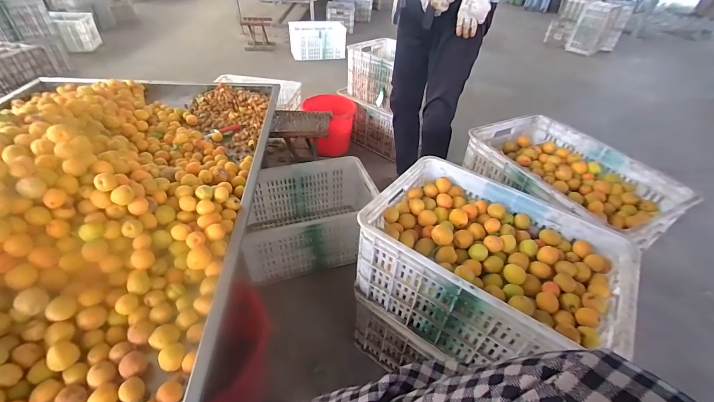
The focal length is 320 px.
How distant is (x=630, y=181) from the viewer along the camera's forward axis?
38.11 inches

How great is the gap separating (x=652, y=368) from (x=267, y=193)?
1.59m

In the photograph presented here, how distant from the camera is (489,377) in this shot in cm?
23.6

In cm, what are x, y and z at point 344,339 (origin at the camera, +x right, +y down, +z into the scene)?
(-4.3, 47.8, 110.1)

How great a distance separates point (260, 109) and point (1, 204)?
2.966ft

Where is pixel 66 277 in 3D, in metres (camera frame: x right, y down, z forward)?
(-0.592, 0.156, 0.653)

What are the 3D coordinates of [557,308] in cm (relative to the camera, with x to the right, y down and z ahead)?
(40.4, 21.6, 64.4)

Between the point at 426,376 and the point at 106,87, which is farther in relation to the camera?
the point at 106,87

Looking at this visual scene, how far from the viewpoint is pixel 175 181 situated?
2.781 feet

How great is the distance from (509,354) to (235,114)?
1277 millimetres

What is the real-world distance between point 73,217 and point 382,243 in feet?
2.15

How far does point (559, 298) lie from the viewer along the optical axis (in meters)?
0.66

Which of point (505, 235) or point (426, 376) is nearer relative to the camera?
point (426, 376)

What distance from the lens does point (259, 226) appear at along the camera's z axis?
1440mm

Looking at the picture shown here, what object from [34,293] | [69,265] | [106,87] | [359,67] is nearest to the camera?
[34,293]

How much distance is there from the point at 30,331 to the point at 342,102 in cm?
158.2

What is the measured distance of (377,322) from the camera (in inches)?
35.02

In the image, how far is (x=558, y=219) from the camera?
0.77 metres

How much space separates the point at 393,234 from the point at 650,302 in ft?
3.69

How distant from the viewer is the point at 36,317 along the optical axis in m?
0.58

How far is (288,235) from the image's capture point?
43.36 inches

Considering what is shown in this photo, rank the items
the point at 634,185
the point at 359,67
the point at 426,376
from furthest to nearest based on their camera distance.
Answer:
the point at 359,67, the point at 634,185, the point at 426,376

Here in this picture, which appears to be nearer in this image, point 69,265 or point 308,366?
point 69,265
